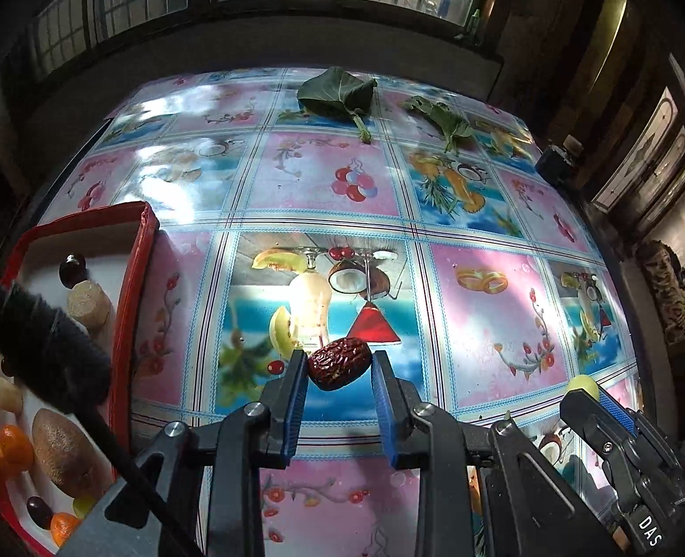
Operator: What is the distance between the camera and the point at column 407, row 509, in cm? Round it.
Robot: 11 centimetres
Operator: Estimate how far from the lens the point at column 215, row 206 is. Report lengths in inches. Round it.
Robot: 8 inches
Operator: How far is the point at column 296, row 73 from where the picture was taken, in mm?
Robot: 354 millimetres
